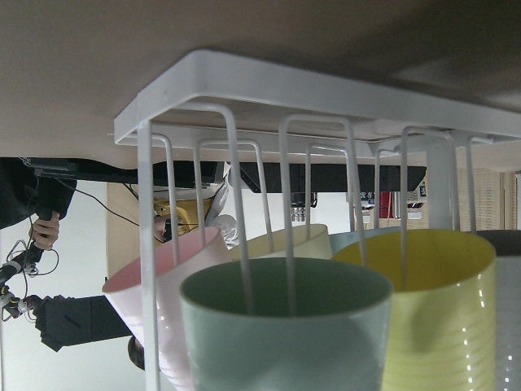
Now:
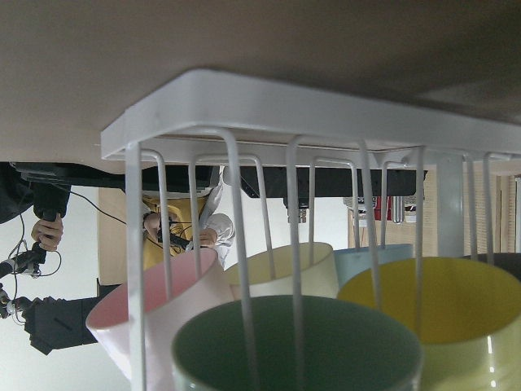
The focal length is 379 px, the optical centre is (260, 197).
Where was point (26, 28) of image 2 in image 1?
[66, 13]
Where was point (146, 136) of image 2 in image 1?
[156, 113]
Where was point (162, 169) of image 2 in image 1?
[170, 153]
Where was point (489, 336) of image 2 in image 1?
[458, 284]
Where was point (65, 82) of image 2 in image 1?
[89, 64]
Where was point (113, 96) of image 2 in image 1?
[128, 79]
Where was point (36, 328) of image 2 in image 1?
[47, 325]
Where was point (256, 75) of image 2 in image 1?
[249, 55]
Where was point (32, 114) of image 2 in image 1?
[56, 99]
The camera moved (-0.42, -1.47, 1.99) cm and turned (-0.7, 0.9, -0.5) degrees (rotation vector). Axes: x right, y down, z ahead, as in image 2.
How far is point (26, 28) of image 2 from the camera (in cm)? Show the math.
Match in image 1: (66, 13)
Lens distortion: small
Without the rotation = (66, 13) rotated by (0.7, -0.9, 0.5) degrees = (59, 4)
Shift in x = 59 - 26 = 33 px
Pixels from centre = 59 - 260 = -201 px
Depth = (focal length * move right - pixels from centre * move ahead) / shift = (379 * (-0.42) - (-201) * 1.99) / 33 = (-159.18 - (-399.99)) / 33 = 240.81 / 33 = 7.3 cm
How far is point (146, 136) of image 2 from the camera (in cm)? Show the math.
Match in image 1: (156, 113)
Lens distortion: small
Without the rotation = (156, 113) rotated by (0.7, -0.9, 0.5) degrees = (150, 107)
Shift in y = 107 - 136 = -29 px
Pixels from centre = 107 - 197 = -90 px
Depth = (focal length * move down - pixels from centre * move ahead) / shift = (379 * (-1.47) - (-90) * 1.99) / (-29) = (-557.13 - (-179.1)) / (-29) = -378.03 / (-29) = 13.0 cm
